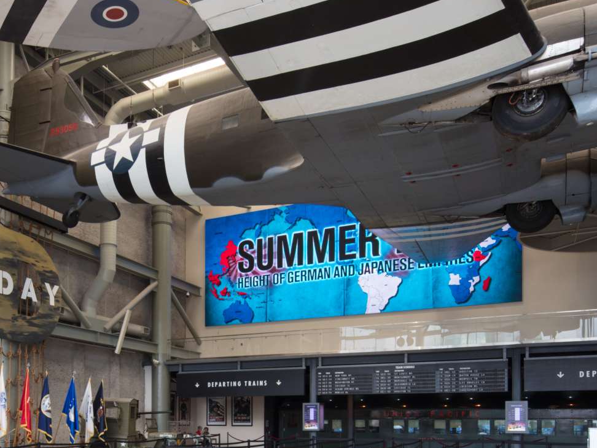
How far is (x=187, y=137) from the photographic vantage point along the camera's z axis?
29.6ft

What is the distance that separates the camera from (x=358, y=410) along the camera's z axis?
74.1 feet

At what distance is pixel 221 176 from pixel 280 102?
8.76ft

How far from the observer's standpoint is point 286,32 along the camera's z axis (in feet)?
18.1

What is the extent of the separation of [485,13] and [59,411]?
16.2m

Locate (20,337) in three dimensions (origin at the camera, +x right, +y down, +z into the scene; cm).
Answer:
(-659, 271, 1550)

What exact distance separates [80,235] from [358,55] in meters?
15.7

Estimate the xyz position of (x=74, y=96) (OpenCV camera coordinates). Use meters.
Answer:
(-4.14, -2.36, 12.30)

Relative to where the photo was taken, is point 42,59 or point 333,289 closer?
point 42,59

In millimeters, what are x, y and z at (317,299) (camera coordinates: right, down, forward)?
(591, 2583, 23804)

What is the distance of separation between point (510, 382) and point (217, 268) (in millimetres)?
11143

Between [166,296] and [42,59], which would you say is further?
[166,296]

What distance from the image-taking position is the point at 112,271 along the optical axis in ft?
67.1

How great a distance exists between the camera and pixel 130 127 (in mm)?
10237

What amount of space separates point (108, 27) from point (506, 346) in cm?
1418

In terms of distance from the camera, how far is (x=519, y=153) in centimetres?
802

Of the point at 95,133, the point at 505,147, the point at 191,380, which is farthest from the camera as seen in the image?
the point at 191,380

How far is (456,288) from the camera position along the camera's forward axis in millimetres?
22159

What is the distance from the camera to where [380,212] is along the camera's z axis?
30.9 feet

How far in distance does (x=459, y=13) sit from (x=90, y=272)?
57.1 feet

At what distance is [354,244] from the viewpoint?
76.8 feet

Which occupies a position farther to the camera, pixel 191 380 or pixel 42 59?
pixel 191 380

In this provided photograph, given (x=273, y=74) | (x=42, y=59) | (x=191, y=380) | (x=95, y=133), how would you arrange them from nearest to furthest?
(x=273, y=74) → (x=95, y=133) → (x=42, y=59) → (x=191, y=380)
